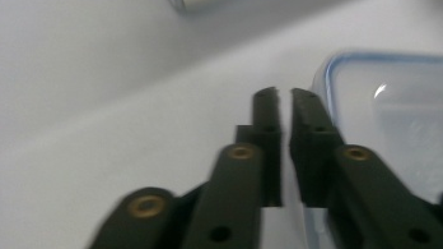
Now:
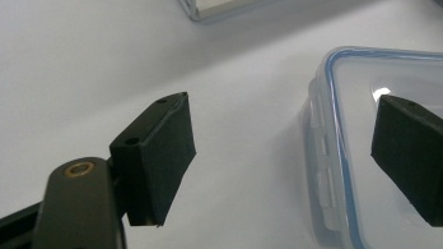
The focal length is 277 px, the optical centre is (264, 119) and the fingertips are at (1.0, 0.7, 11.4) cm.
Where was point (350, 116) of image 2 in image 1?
[348, 127]
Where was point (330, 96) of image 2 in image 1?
[327, 105]
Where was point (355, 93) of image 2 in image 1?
[356, 103]
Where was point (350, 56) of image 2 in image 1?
[352, 60]
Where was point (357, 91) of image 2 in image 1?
[357, 100]
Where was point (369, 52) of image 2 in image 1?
[373, 56]
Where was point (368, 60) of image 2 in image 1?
[371, 65]
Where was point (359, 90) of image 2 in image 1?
[360, 99]
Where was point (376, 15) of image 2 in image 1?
[379, 4]
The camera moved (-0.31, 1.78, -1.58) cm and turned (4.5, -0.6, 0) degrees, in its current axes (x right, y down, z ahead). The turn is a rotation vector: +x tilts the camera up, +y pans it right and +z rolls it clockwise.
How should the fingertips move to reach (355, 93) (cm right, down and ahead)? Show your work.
In image 1: (356, 103)
Lens distortion: small
Corrected for the turn = (356, 103) rotated by (-4.5, 0.6, 0) degrees = (359, 125)
Shift in y = 125 - 93 = 32 px
Pixels from centre = 125 - 119 = 6 px
Depth = (focal length · move down - pixels from centre · move ahead) / shift = (277 · 1.78 - 6 · (-1.58)) / 32 = (493.06 - (-9.48)) / 32 = 502.54 / 32 = 15.7 cm
Right of the camera = (x - centre x) · depth / focal length = (355 - 264) · 15.7 / 277 = 5.2 cm
Down from the camera = (y - centre y) · depth / focal length = (93 - 119) · 15.7 / 277 = -1.5 cm
From the fingertips = (right, down, depth) - fingertips = (5.2, -1.5, 15.7) - (1.0, 0.7, 11.4) = (4.2, -2.2, 4.3) cm
Between the fingers? no
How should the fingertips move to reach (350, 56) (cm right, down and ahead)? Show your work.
In image 1: (352, 60)
Lens distortion: small
Corrected for the turn = (352, 60) rotated by (-4.5, 0.6, 0) degrees = (354, 82)
Shift in y = 82 - 56 = 26 px
Pixels from centre = 82 - 119 = -37 px
Depth = (focal length · move down - pixels from centre · move ahead) / shift = (277 · 1.78 - (-37) · (-1.58)) / 26 = (493.06 - 58.46) / 26 = 434.6 / 26 = 16.7 cm
Right of the camera = (x - centre x) · depth / focal length = (350 - 264) · 16.7 / 277 = 5.2 cm
Down from the camera = (y - centre y) · depth / focal length = (56 - 119) · 16.7 / 277 = -3.8 cm
From the fingertips = (right, down, depth) - fingertips = (5.2, -3.8, 16.7) - (1.0, 0.7, 11.4) = (4.2, -4.5, 5.3) cm
Between the fingers? no
